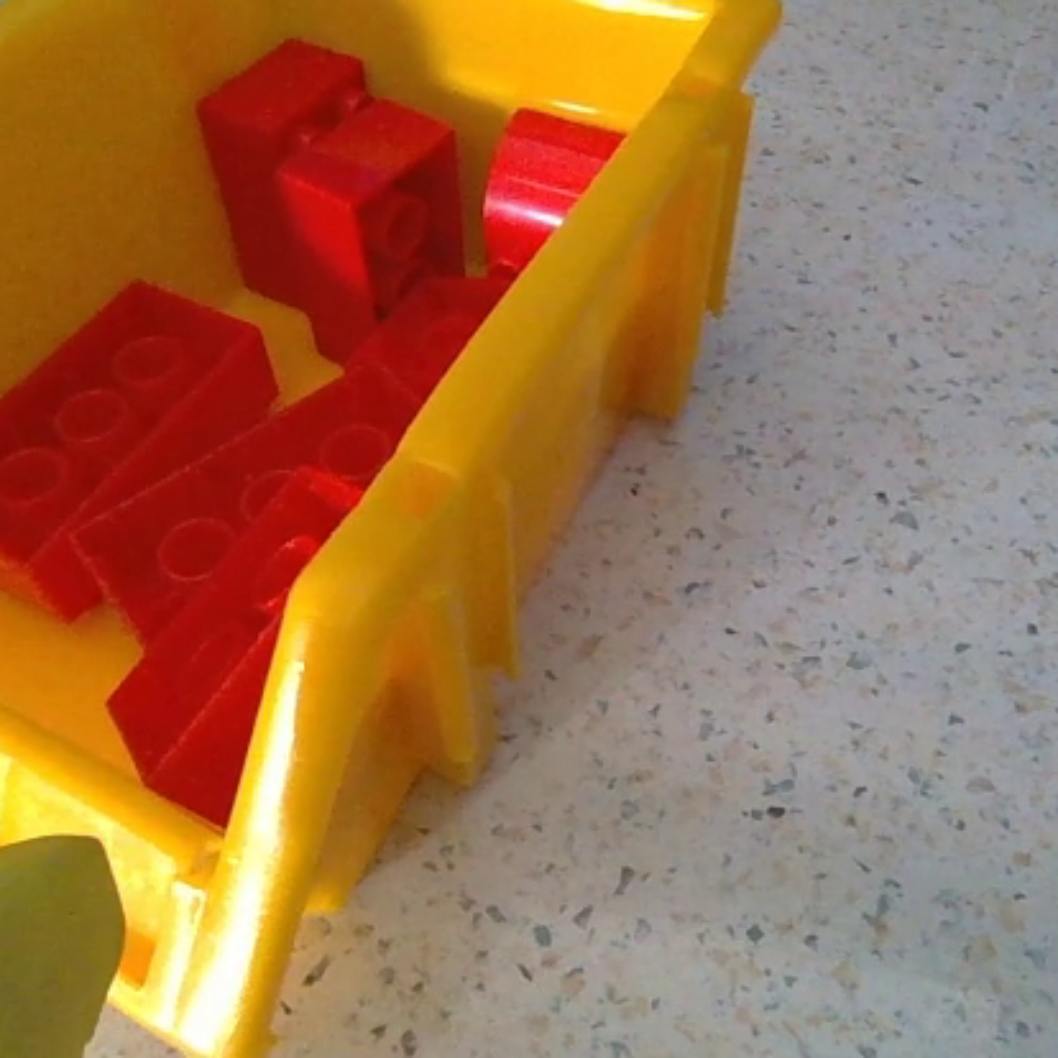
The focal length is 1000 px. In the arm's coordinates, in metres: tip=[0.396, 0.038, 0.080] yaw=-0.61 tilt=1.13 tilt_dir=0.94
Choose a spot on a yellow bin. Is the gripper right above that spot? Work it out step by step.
Yellow bin: pixel (540, 379)
Spot straight below the gripper: (594, 1041)
Gap right in the image ≈ -0.008 m
Gap up in the image ≈ 0.060 m
Image right, in the arm's axes = (cos(yaw), sin(yaw)) = (cos(-0.61), sin(-0.61)) = (0.820, -0.573)
Image up, in the arm's axes = (-sin(yaw), cos(yaw)) = (0.573, 0.820)
Move = gap right * image right + gap up * image up = -0.008 * (0.820, -0.573) + 0.060 * (0.573, 0.820) = (0.028, 0.054) m
Goal = tip + move = (0.396, 0.038) + (0.028, 0.054) = (0.424, 0.092) m
Distance to move = sqrt(0.028^2 + 0.054^2) = 0.061 m
Lined up (within 0.02 m)? 0.061 >= 0.02, so no
